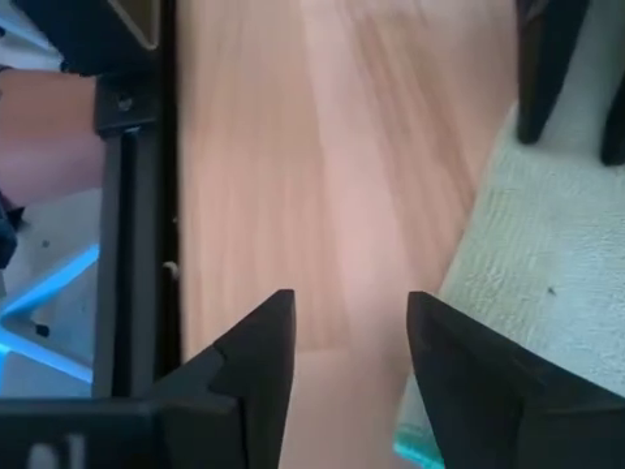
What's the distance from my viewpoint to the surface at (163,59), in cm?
16.2 centimeters.
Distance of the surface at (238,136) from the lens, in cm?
15.3 centimeters.
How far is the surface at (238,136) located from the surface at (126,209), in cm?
4.6 centimeters.
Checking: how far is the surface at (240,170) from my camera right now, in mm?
149 millimeters.
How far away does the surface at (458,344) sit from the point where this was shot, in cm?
7.2 centimeters.
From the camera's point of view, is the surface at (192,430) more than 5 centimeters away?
No.
